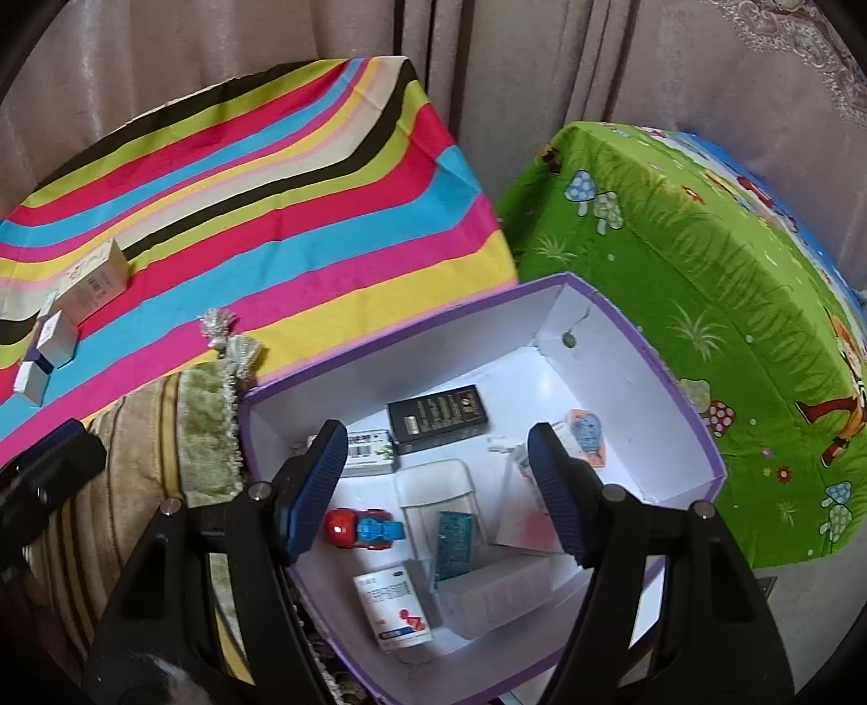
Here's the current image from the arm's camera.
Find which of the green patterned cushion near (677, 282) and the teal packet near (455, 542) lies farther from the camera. The green patterned cushion, by depth.
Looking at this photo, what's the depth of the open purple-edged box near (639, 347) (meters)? Approximately 0.250 meters.
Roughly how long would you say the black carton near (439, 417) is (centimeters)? It's about 8.2 centimeters long.
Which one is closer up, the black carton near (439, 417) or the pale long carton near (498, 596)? Pretty sure it's the pale long carton.
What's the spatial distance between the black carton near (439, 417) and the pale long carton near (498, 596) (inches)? Roughly 6.1 inches in a straight line.
